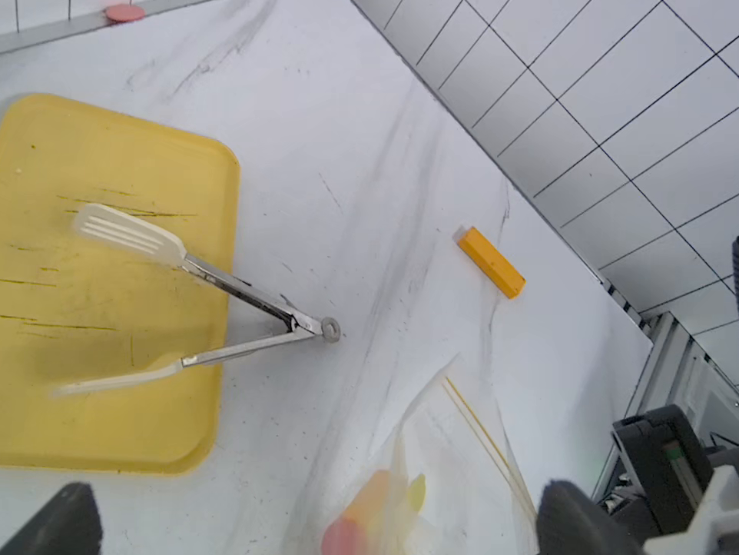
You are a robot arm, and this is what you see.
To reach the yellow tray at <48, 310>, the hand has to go left.
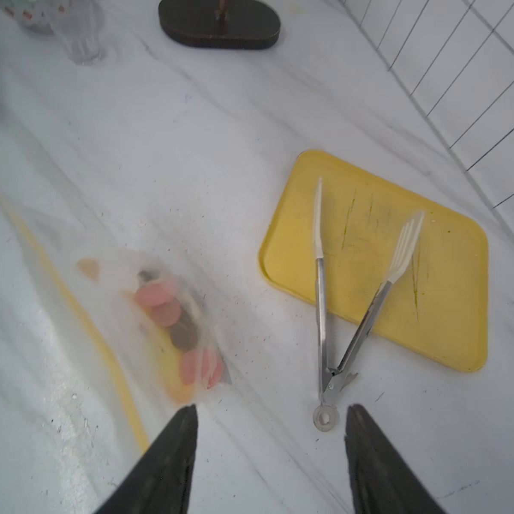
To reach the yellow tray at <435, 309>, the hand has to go right.
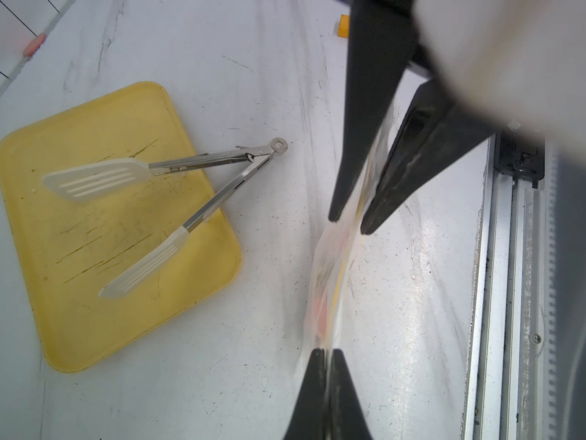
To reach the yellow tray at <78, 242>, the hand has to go left.
